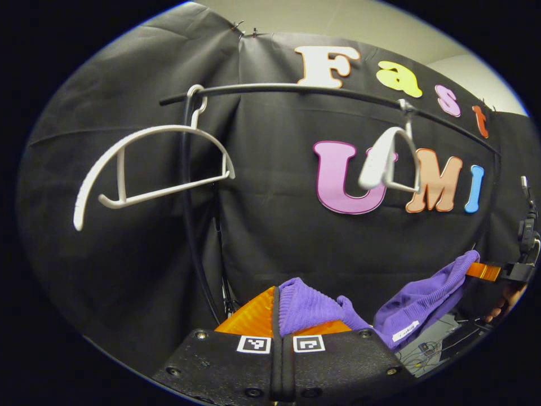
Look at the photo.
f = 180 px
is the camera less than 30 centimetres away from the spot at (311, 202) No
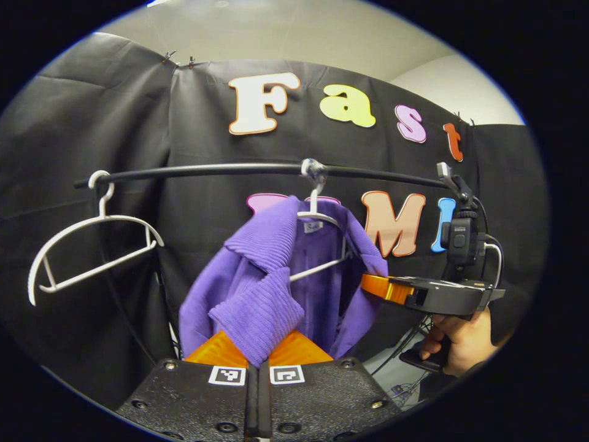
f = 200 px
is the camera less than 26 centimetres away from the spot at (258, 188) No
